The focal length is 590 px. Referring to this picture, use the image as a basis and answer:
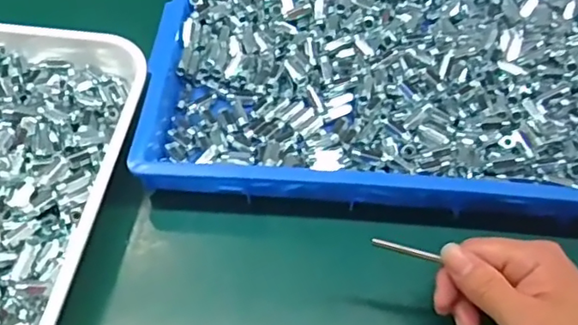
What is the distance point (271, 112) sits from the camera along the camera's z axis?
0.51 metres

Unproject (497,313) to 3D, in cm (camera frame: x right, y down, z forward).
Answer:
(12.2, 8.8, 34.7)

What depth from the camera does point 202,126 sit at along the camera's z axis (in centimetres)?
49.9

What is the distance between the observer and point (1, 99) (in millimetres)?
479

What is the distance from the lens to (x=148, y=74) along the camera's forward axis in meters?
0.49

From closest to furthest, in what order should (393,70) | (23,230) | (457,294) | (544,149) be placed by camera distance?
1. (457,294)
2. (23,230)
3. (544,149)
4. (393,70)

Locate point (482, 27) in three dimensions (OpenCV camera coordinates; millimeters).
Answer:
(178, -124, 552)

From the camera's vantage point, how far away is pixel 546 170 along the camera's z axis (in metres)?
0.45

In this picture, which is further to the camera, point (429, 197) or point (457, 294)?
point (429, 197)

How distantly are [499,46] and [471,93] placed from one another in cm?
5.9

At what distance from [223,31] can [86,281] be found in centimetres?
25.8

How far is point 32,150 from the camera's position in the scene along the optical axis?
1.489 ft

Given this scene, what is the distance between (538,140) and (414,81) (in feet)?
0.36

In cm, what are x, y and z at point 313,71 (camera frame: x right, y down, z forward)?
(2.2, -8.1, 53.1)

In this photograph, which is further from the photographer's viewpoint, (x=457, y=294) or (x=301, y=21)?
(x=301, y=21)

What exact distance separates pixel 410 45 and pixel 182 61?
207mm

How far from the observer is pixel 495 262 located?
36.7cm

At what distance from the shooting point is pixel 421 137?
48.2cm

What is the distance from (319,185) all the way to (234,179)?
6.6 cm

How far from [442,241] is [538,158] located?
0.321ft

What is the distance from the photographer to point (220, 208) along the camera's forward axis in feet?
1.55

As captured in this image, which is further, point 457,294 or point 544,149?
point 544,149

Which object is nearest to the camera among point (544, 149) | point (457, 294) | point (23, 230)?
point (457, 294)
